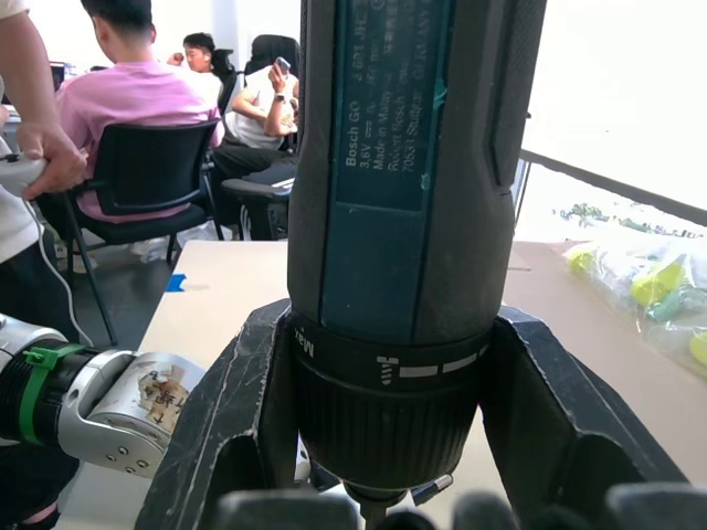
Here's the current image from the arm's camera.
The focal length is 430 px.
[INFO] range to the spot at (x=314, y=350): 0.073 meters
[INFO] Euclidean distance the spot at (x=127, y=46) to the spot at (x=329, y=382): 1.460 meters
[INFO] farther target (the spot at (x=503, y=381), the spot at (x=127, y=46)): the spot at (x=127, y=46)
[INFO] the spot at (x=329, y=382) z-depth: 0.073 meters
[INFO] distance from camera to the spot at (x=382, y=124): 0.060 meters
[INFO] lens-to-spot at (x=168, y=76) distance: 1.300 meters
